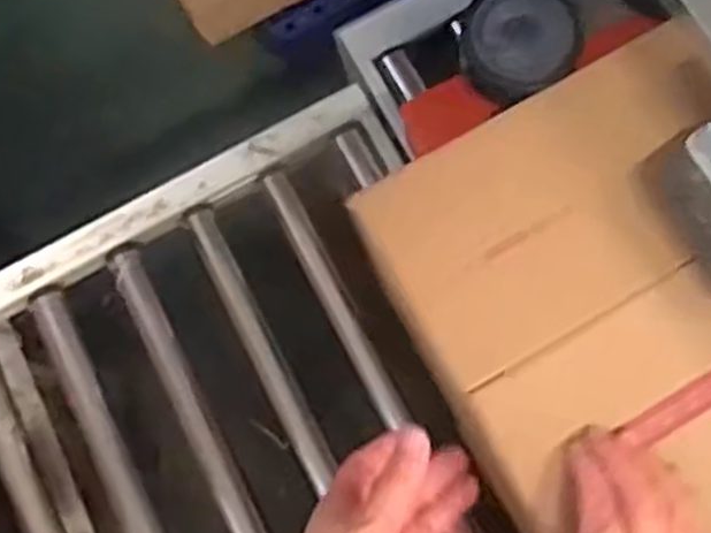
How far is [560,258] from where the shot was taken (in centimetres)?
50.4

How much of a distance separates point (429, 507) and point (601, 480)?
10.5cm

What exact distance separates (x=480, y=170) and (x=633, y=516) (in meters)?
0.200

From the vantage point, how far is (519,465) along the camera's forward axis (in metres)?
0.492

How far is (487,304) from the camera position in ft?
1.657

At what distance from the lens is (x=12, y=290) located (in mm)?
850

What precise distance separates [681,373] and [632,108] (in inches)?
6.03

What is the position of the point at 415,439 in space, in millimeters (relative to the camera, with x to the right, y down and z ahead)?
(32, 86, 484)

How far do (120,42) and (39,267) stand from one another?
75.0 cm

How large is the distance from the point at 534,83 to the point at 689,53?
0.307 feet

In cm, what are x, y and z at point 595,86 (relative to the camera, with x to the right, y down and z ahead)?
(14.4, -10.7, 53.3)

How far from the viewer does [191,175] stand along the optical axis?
0.836 m

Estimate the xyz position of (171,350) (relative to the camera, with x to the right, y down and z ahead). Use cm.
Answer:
(-15.6, 7.0, 82.7)

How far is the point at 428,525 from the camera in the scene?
0.524m

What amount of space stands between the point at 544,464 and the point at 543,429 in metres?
0.017

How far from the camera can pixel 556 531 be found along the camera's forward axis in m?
0.484

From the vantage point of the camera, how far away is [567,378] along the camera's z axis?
19.39 inches

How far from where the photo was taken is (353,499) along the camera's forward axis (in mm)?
488
